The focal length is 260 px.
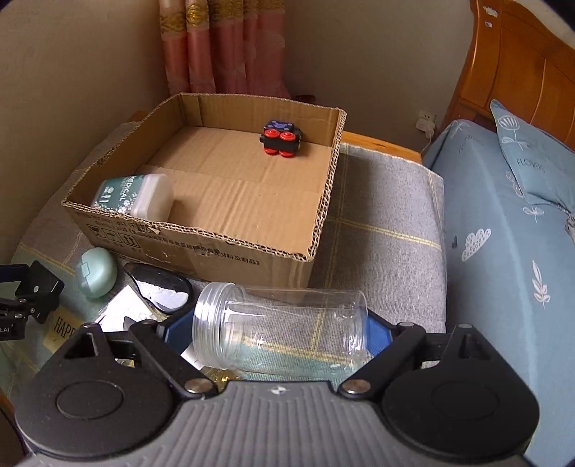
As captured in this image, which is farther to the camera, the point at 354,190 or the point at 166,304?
the point at 354,190

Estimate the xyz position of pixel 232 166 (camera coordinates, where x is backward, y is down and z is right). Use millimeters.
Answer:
(-329, -102, -58)

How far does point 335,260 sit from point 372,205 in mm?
100

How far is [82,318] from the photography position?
0.722 ft

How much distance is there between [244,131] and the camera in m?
0.380

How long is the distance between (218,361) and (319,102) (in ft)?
4.123

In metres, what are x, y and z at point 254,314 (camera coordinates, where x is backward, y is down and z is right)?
(-0.120, 0.031, -0.011)

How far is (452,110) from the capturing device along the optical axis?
80.2 centimetres

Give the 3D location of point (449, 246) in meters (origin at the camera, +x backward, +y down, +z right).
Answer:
(-0.729, -0.001, 0.545)

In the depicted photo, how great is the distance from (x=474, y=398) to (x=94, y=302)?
306 mm

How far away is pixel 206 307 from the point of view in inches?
4.62

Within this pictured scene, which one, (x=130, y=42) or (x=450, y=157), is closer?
(x=130, y=42)

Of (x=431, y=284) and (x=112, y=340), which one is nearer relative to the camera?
(x=112, y=340)

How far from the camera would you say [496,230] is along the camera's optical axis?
0.501m

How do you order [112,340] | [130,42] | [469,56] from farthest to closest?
[469,56] → [130,42] → [112,340]

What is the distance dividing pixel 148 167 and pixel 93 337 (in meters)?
0.300

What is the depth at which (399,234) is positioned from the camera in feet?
0.969

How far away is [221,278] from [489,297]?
60.2cm

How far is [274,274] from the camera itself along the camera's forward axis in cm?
20.0

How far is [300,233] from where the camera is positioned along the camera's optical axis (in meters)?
0.268

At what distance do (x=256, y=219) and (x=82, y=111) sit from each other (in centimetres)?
40.6

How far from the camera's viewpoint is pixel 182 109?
0.363 m

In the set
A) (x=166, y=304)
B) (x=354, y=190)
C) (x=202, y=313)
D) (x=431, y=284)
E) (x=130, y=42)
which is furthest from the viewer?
(x=130, y=42)
